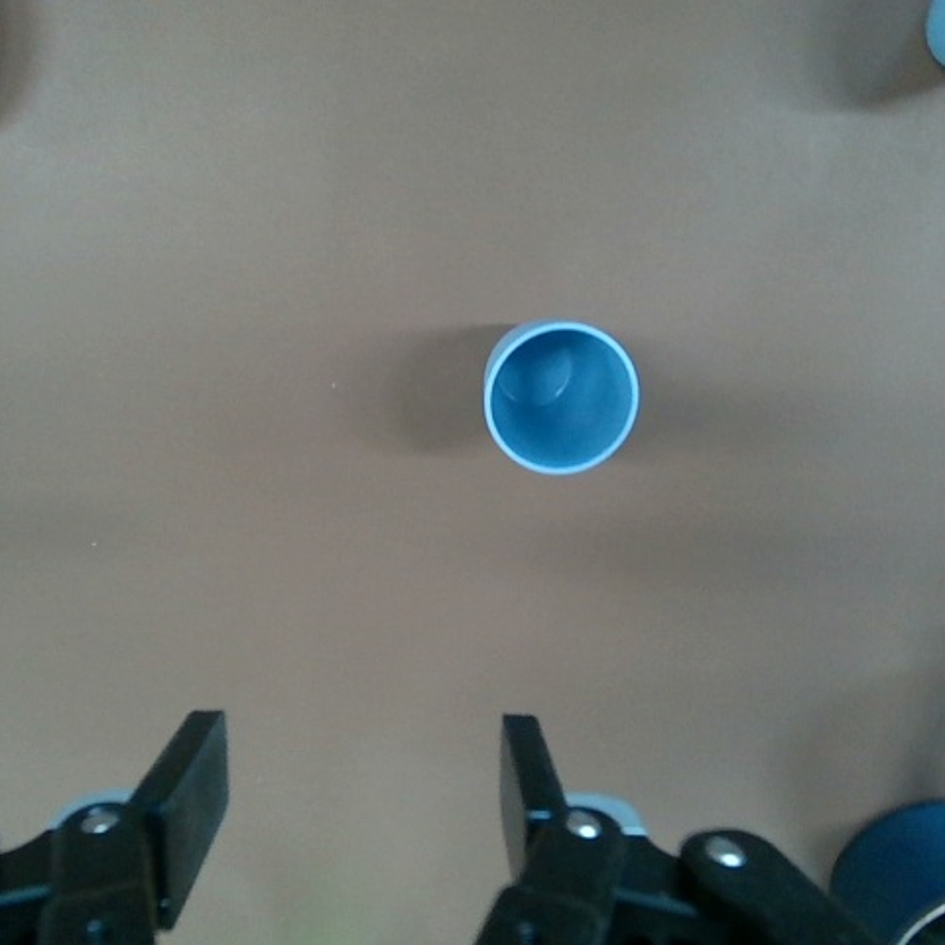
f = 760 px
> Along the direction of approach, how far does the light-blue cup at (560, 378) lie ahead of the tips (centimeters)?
About 33.6 centimetres
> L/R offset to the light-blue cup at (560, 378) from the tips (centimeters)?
Right by 10.5 centimetres
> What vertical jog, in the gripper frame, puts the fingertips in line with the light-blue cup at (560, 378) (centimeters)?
Up by 8.3 centimetres
